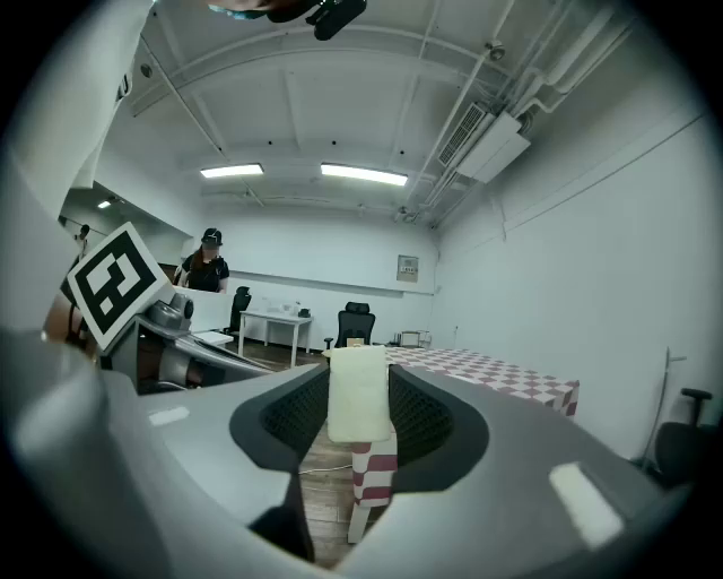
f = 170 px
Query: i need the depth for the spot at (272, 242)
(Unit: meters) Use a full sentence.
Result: Along the camera's viewing axis, the spot at (272, 242) is 3.412 meters out.
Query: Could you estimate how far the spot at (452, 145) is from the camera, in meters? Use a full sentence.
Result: The camera is separated from the spot at (452, 145) by 1.556 meters.
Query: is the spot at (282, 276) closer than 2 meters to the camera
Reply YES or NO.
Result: NO
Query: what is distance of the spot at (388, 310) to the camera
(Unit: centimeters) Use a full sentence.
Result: The distance from the camera to the spot at (388, 310) is 349.1 centimeters.
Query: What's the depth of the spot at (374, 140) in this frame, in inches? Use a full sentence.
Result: In camera coordinates, the spot at (374, 140) has a depth of 82.2 inches.
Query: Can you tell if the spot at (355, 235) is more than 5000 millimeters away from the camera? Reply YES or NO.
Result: NO
